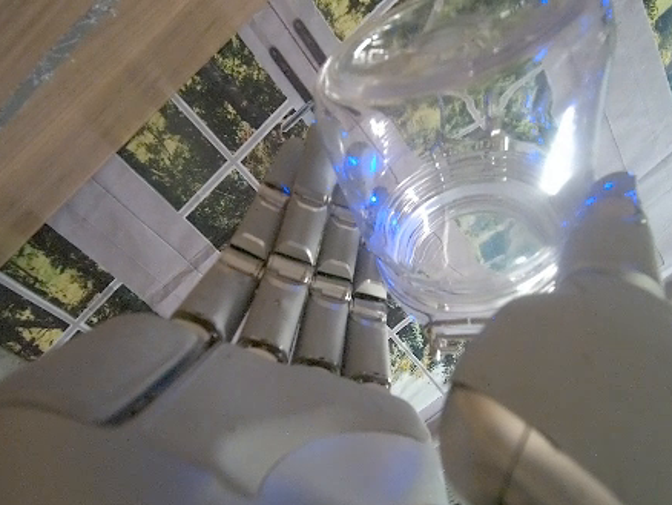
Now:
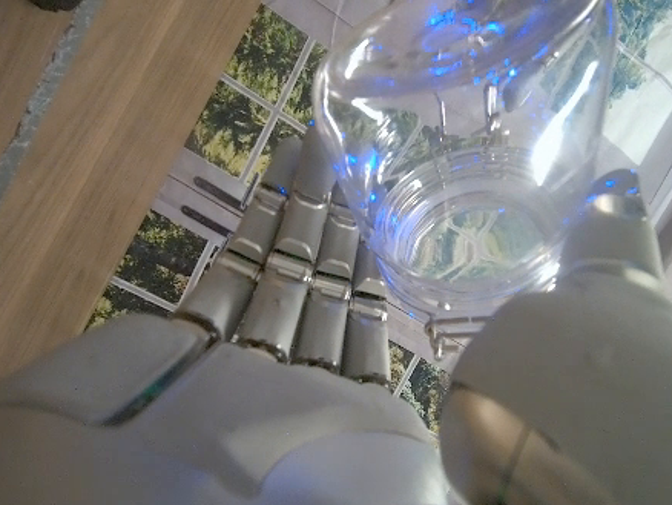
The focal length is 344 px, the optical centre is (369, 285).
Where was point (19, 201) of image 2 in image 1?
out of view
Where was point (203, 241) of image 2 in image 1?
[282, 98]
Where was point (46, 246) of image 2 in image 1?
[154, 35]
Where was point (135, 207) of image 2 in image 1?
[229, 28]
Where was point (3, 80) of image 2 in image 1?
out of view
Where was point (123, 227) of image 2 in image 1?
[210, 45]
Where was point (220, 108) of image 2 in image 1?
out of view
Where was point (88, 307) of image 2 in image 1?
[144, 118]
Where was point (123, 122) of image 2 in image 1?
out of view
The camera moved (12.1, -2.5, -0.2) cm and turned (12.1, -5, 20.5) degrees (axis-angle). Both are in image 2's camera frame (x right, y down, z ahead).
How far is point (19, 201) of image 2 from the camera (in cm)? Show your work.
In image 1: out of view, so can't triangulate
Depth by eye ≈ 29.1 cm
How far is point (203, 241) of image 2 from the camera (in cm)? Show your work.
In image 1: (282, 98)
Lens distortion: small, but non-square pixels can throw off triangulation
Depth by eye ≈ 53.8 cm
